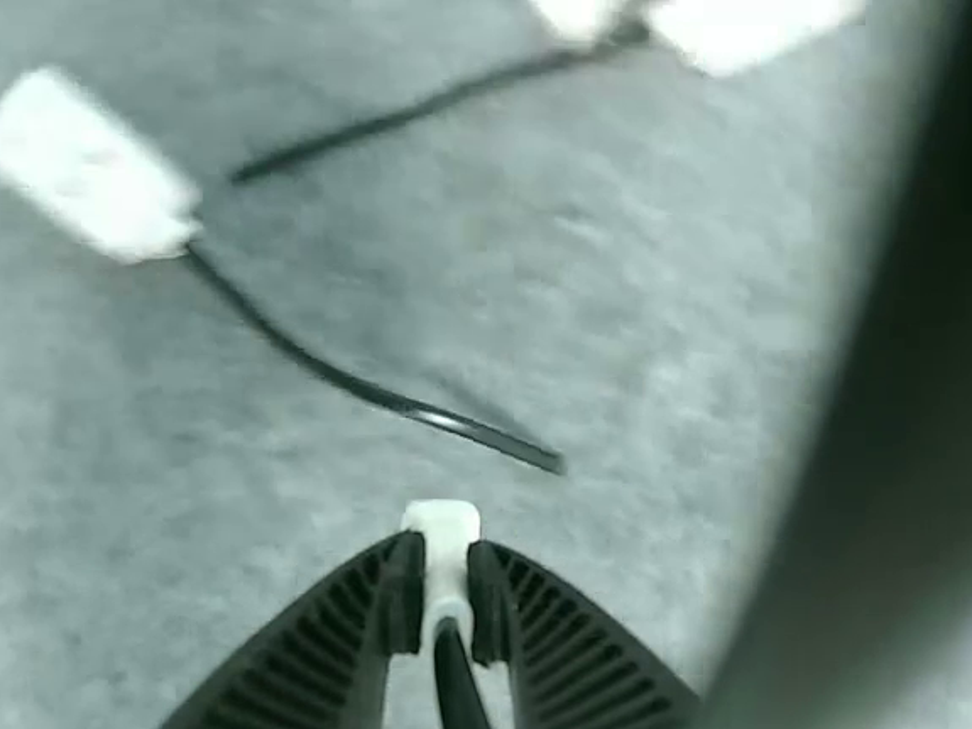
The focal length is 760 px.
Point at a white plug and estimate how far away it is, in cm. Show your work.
Pixel: (49, 141)
Opposite edges: (0, 102), (184, 246)
Size in the image = sqrt((184 - 0)^2 + (246 - 102)^2) = 234 px
Actual size ≈ 6.6 cm
Distance = focal length * actual size / size in the image = 760 * 6.6 / 234 = 21.4 cm
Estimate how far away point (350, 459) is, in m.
0.215
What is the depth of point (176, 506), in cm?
21.4
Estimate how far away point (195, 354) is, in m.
0.215
